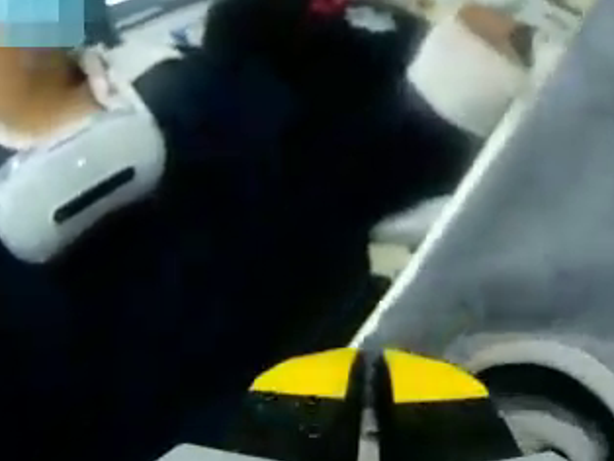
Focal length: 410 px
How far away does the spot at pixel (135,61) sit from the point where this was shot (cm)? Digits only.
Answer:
38.2
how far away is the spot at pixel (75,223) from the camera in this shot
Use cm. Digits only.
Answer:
27.1
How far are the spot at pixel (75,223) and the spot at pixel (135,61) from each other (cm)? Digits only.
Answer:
20.3
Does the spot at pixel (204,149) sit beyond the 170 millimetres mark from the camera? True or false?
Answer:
True
